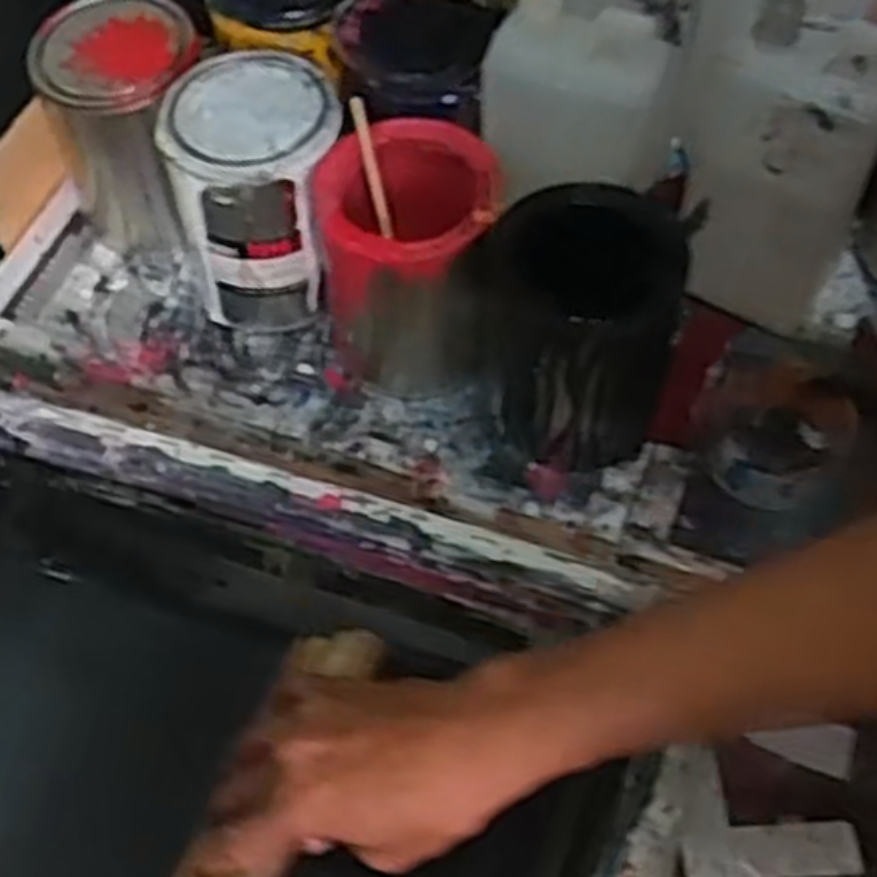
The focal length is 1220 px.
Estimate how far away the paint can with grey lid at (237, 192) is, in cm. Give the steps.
Edges: (257, 50), (223, 327)
Actual size ≈ 18.5 cm
Size in the image = √((257 − 223)² + (327 − 50)²) = 279 px
Depth = focal length × actual size ÷ size in the image = 1220 × 18.5 ÷ 279 = 80.9 cm
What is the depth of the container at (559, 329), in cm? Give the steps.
Edges: (575, 183), (575, 474)
Actual size ≈ 17.4 cm
Size in the image = 474 − 183 = 291 px
Depth = focal length × actual size ÷ size in the image = 1220 × 17.4 ÷ 291 = 72.9 cm
